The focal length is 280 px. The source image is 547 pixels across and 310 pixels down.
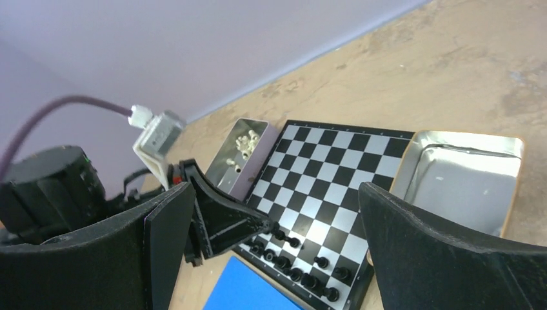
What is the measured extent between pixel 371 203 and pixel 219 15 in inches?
25.33

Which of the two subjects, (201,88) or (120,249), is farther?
(201,88)

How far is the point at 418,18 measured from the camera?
1.771 feet

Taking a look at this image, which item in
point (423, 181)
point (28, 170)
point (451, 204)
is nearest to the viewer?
point (28, 170)

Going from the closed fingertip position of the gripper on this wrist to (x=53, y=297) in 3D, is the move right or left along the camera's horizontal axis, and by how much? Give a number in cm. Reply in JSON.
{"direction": "left", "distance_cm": 4.6}

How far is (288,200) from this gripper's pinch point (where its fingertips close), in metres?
0.338

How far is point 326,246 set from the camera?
399mm

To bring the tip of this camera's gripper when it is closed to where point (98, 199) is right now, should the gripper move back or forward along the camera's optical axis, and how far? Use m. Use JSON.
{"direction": "forward", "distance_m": 0.095}

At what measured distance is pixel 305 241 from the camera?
42.4 cm

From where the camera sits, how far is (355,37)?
0.652 meters

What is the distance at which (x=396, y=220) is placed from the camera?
0.103m

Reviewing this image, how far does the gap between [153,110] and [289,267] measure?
0.732m

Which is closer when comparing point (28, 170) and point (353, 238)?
point (28, 170)

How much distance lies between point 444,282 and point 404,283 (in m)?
0.026

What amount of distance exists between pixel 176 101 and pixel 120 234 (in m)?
0.865

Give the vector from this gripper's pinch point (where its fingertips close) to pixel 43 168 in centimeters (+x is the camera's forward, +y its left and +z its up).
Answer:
(7.0, 18.5, 0.8)

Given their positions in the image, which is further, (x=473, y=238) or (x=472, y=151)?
(x=472, y=151)

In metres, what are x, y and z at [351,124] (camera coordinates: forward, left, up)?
(0.508, -0.131, 0.064)

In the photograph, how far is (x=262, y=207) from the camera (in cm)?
51.1

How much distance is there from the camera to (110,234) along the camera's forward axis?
0.257 ft

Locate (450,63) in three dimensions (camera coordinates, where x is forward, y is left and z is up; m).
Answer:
(0.447, -0.277, 0.155)

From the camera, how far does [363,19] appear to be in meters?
0.621

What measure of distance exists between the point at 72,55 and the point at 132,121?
2.280 feet

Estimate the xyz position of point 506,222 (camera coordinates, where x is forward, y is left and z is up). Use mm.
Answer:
(282, -231, -64)

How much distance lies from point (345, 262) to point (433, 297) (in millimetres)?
313

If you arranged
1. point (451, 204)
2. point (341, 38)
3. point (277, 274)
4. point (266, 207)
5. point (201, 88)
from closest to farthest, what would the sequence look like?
point (451, 204), point (277, 274), point (266, 207), point (341, 38), point (201, 88)

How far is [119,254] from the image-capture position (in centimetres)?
8.0
